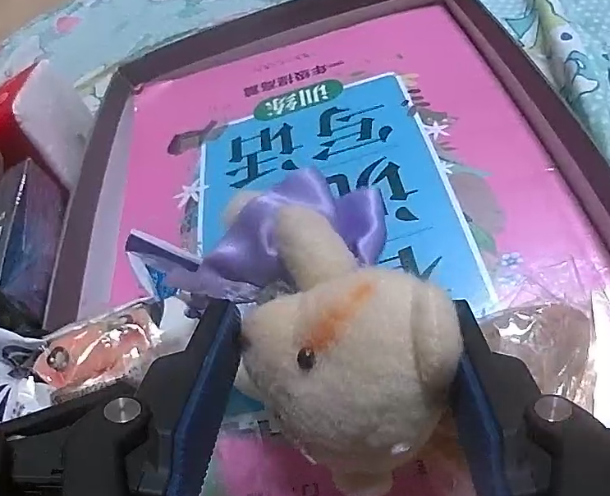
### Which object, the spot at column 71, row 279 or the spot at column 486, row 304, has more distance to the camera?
The spot at column 71, row 279

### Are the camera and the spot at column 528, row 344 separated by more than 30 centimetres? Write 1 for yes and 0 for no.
0

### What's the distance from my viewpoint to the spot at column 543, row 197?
18.9 centimetres

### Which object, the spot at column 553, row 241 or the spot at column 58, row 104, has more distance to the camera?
The spot at column 58, row 104

